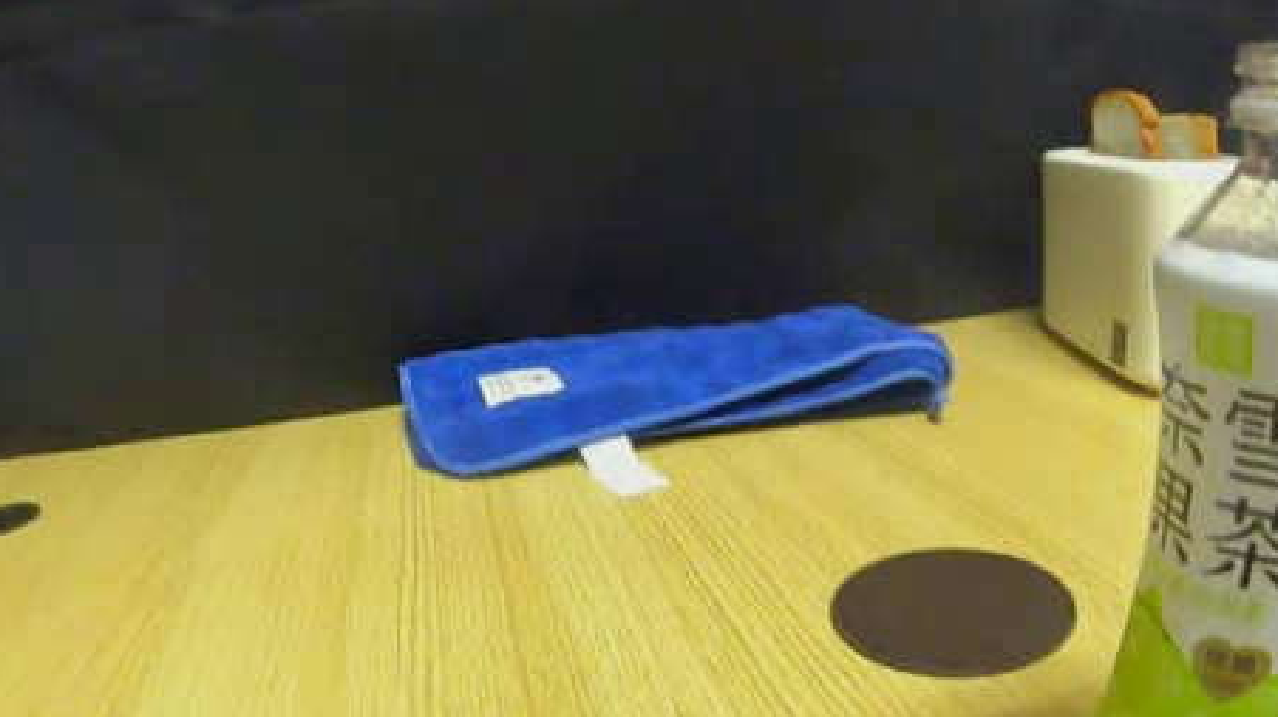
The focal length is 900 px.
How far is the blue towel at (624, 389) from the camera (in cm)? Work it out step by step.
True size: about 36.4 cm
Opposite edges: (409, 421), (942, 344)
Size in pixels = sqrt((942 - 409)^2 + (421 - 344)^2) = 539 px
Depth = focal length * true size / size in pixels = 900 * 36.4 / 539 = 60.8 cm
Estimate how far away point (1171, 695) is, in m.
0.152
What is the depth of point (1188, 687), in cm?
14.8
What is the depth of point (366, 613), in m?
0.395
